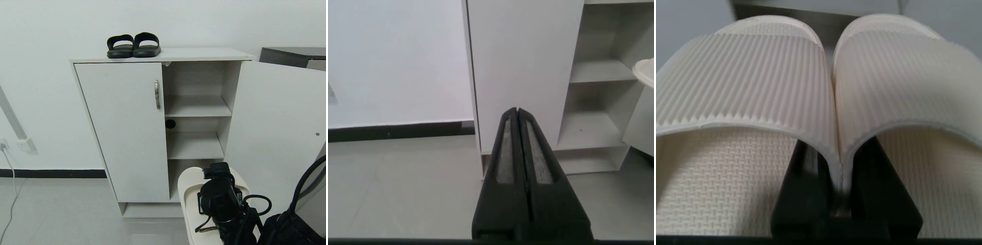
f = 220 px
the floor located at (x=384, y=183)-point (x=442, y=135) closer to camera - The floor located at (x=384, y=183).
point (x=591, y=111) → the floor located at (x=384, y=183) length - 33.9 in.
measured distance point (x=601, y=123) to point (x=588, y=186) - 9.8 in.
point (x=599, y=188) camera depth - 32.2 in.
